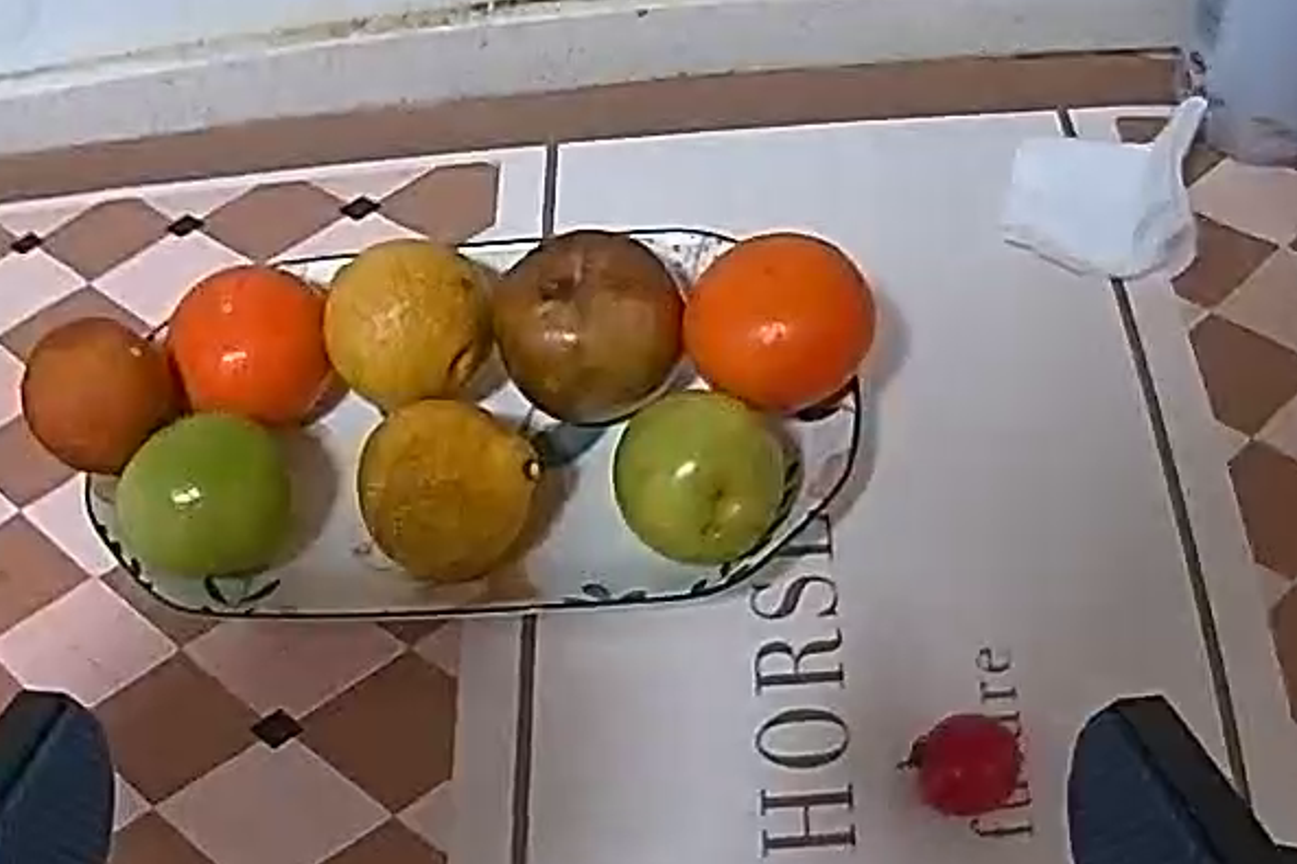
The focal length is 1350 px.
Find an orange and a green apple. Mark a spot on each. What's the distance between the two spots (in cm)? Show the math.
Orange: at (784, 311), depth ≈ 42.8 cm
Green apple: at (698, 480), depth ≈ 40.7 cm
Gap in the image plane ≈ 5.9 cm
Depth gap = 42.8 - 40.7 = 2.1 cm
Distance = √(gap in the image plane² + depth gap²) = √(5.9² + 2.1²) = 6.3 cm
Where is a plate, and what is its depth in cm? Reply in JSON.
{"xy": [576, 558], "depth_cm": 44.8}
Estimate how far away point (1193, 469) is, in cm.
44.6
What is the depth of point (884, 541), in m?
0.45
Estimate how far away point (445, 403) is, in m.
0.44
